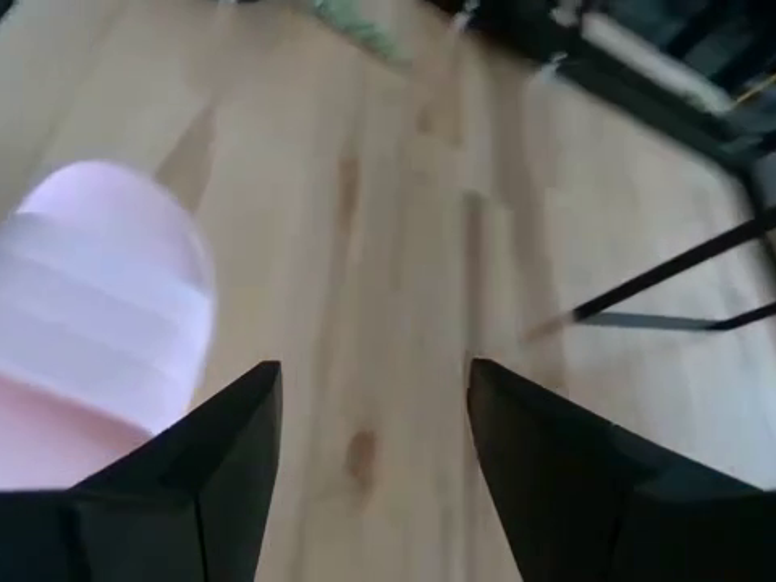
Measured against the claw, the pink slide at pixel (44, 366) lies left.
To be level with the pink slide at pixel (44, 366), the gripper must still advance 57 mm.
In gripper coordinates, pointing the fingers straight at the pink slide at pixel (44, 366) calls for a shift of 106 mm left and 27 mm down.
